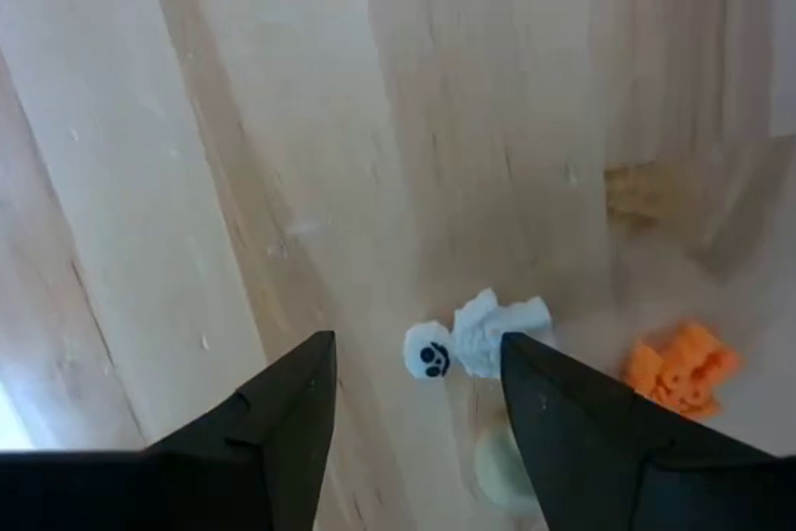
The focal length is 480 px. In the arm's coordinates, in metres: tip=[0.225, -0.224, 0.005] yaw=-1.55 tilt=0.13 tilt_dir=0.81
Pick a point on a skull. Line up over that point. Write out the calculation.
Skull: at (426, 356)
Where the gripper would land: (421, 332)
Error right in the picture: about 0.001 m
Error up in the picture: about -0.006 m
Picture right, in the arm's axes = (cos(yaw), sin(yaw)) = (cos(-1.55), sin(-1.55)) = (0.021, -1.000)
Picture up, in the arm's axes = (-sin(yaw), cos(yaw)) = (1.000, 0.021)
Move = error right * picture right + error up * picture up = 0.001 * (0.021, -1.000) + (-0.006) * (1.000, 0.021) = (-0.006, -0.001) m
Target = tip + move = (0.225, -0.224) + (-0.006, -0.001) = (0.219, -0.225) m
Length of the move = sqrt((-0.006)^2 + (-0.001)^2) = 0.006 m
Lined up before the move (within 0.02 m)? 0.006 < 0.02, so yes
